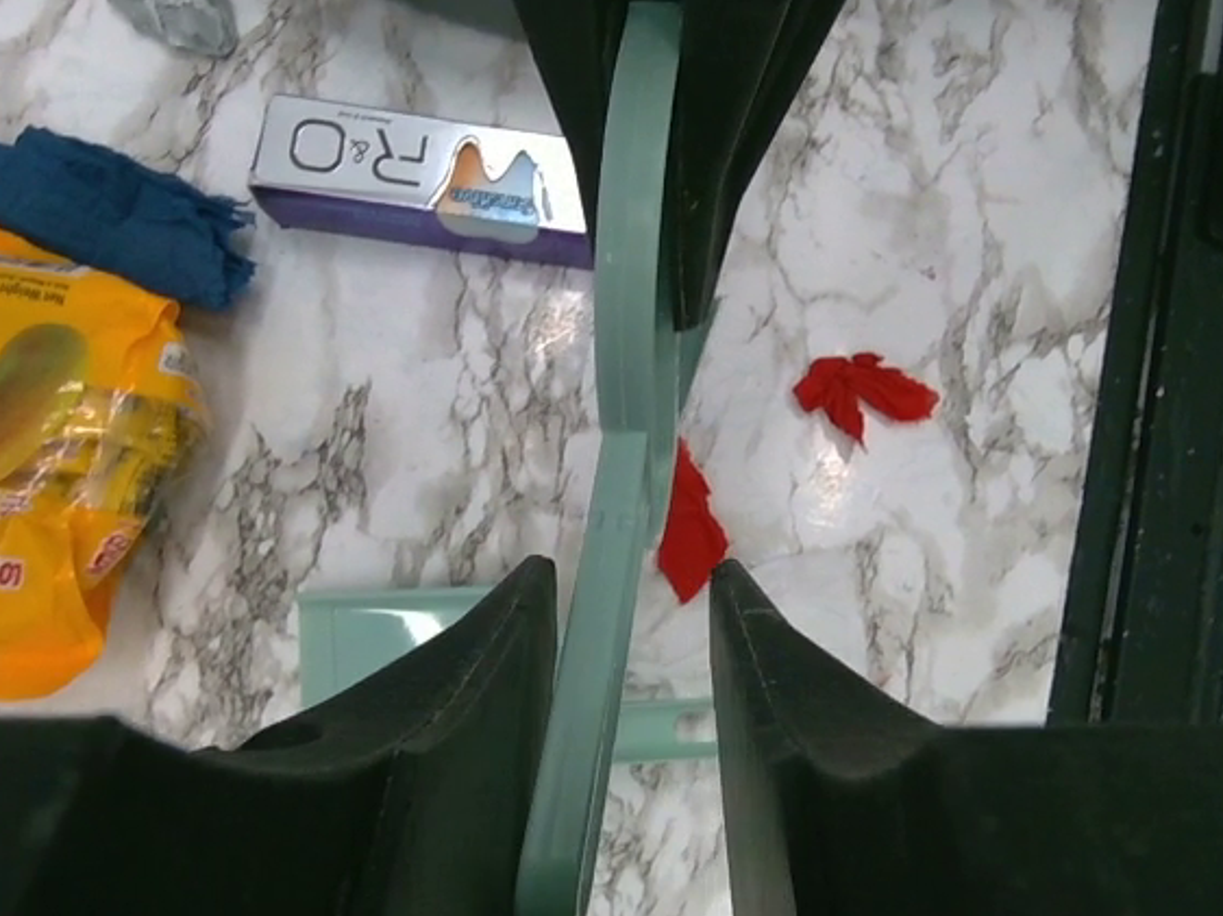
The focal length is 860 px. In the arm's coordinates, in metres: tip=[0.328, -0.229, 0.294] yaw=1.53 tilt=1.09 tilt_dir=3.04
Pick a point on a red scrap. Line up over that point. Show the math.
Red scrap: at (834, 386)
Where the gripper would land: (633, 581)
Error right in the picture ≈ 0.122 m
Error up in the picture ≈ 0.123 m
Picture right, in the arm's axes = (cos(yaw), sin(yaw)) = (cos(1.53), sin(1.53)) = (0.041, 0.999)
Picture up, in the arm's axes = (-sin(yaw), cos(yaw)) = (-0.999, 0.041)
Move = error right * picture right + error up * picture up = 0.122 * (0.041, 0.999) + 0.123 * (-0.999, 0.041) = (-0.118, 0.127) m
New position = tip + move = (0.328, -0.229) + (-0.118, 0.127) = (0.210, -0.102) m
Distance to move = sqrt((-0.118)^2 + 0.127^2) = 0.173 m
Lined up before moving (within 0.02 m)? 0.173 >= 0.02, so no
